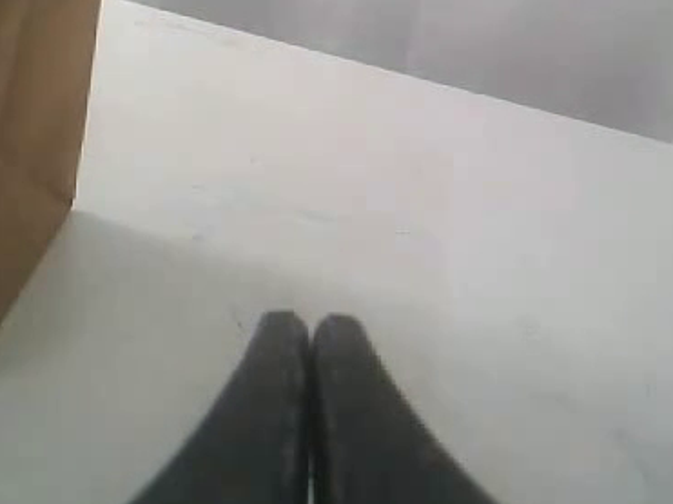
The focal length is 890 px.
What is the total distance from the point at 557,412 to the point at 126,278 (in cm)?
21.5

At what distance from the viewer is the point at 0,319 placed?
0.40 m

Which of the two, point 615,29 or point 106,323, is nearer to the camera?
point 106,323

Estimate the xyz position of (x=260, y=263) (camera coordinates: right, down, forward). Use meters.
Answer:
(-0.041, 0.006, 0.478)

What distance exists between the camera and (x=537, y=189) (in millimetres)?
625

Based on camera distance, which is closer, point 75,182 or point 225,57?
point 75,182

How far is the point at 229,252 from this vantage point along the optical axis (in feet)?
1.58

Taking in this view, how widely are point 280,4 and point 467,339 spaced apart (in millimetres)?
451

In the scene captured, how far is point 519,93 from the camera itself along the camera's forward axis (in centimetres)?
82.0

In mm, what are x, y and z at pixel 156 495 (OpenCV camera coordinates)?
(-15, 20, 79)

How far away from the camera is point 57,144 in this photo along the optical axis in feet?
1.37

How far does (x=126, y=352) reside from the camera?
40.1 cm

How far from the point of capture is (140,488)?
34.2 centimetres

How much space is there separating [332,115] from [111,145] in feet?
0.58

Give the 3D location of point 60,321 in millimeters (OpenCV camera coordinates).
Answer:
(-124, 31, 407)

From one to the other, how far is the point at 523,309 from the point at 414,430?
418 mm

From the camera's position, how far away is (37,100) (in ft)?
1.22

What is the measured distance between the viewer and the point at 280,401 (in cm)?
9.5

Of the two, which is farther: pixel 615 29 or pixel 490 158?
pixel 615 29

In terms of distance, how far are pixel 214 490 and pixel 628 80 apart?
78.7 centimetres

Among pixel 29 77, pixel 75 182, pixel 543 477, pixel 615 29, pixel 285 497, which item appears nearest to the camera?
pixel 285 497

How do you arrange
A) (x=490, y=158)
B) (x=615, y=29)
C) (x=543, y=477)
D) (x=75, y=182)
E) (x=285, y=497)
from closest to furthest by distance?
(x=285, y=497)
(x=543, y=477)
(x=75, y=182)
(x=490, y=158)
(x=615, y=29)

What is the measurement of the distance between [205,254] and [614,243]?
26.7 cm
